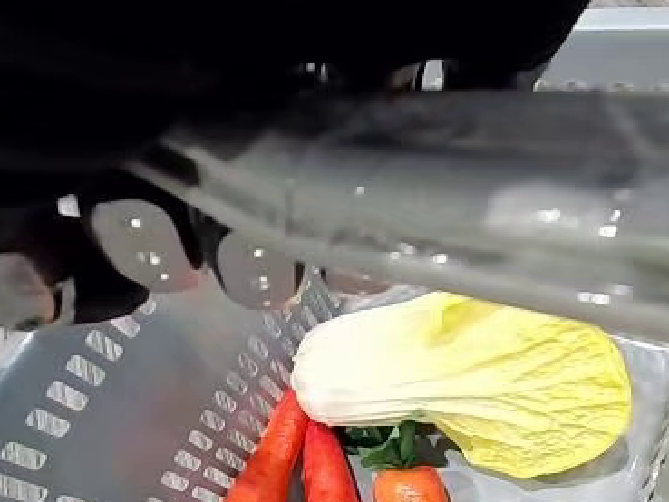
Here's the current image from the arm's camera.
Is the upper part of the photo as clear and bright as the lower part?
No, much of the upper part is dark or blurry, while the lower part is brighter and clearer.
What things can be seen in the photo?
A yellow and white leafy vegetable, orange-red carrots, a slotted basket and dark gripper parts.
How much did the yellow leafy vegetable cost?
The photo doesn't show a price, so I can't tell what it cost.
Give me the depth of pixel (x=118, y=363). Reply in plain English.
10.0 inches.
So how far away from us is the point seen at (x=575, y=203) in this picture? Reply in plain English.
2.0 inches, roughly.
